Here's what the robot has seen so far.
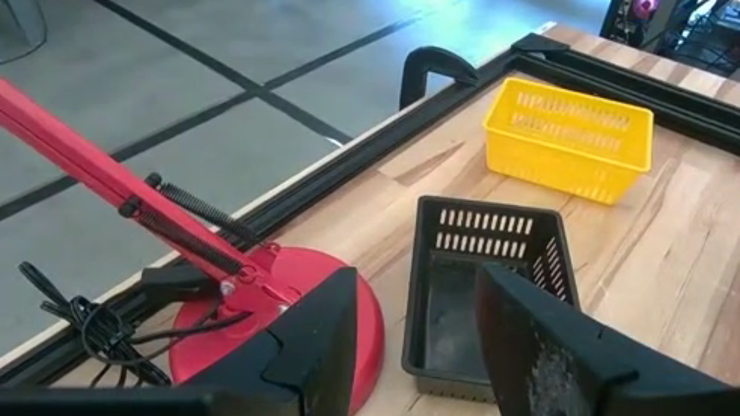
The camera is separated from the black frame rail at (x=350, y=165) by 49.1 centimetres.
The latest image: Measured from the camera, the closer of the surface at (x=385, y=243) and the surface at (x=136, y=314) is the surface at (x=136, y=314).
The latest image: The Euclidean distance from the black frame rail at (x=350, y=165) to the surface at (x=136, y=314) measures 23.5 centimetres.
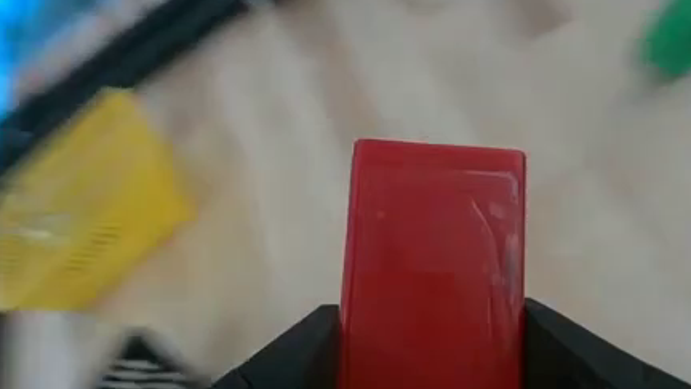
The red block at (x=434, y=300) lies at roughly 9.5 centimetres from the camera.
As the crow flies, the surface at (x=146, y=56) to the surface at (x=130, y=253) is 21.0 centimetres.
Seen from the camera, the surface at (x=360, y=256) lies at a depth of 9.8 centimetres.
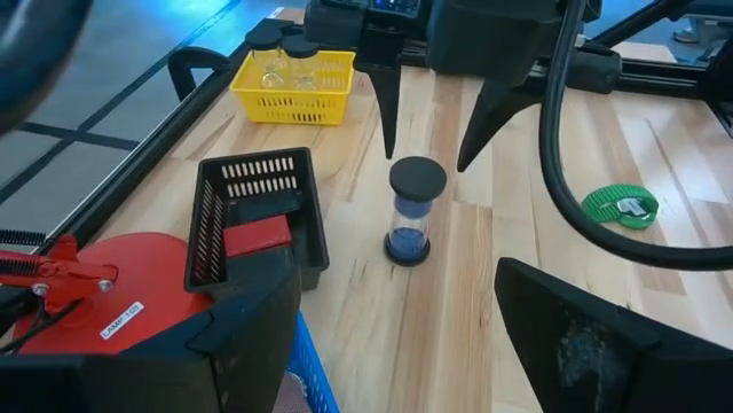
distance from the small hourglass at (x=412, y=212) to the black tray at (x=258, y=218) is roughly 16.5 centimetres
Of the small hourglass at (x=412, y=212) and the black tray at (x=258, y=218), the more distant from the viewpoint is the black tray.
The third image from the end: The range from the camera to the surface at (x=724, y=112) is 56.7 centimetres.
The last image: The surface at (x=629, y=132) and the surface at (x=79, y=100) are 261.4 centimetres apart.
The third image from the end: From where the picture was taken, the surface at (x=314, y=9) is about 298.4 centimetres away.
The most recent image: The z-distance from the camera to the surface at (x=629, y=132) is 50.2 centimetres.
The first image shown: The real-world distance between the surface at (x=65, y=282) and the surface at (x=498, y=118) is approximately 143.9 centimetres.
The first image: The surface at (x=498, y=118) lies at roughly 51.3 centimetres from the camera.
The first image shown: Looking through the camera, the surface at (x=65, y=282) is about 145.7 centimetres away.
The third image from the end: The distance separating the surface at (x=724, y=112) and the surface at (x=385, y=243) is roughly 45.4 centimetres.
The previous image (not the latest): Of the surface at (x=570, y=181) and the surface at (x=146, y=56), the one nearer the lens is the surface at (x=570, y=181).
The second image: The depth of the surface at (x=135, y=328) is 36.6 centimetres.
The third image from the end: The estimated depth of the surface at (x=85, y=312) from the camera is 32.8 centimetres.
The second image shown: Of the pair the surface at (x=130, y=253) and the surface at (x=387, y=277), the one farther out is the surface at (x=130, y=253).
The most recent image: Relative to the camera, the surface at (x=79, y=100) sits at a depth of 209.4 centimetres.
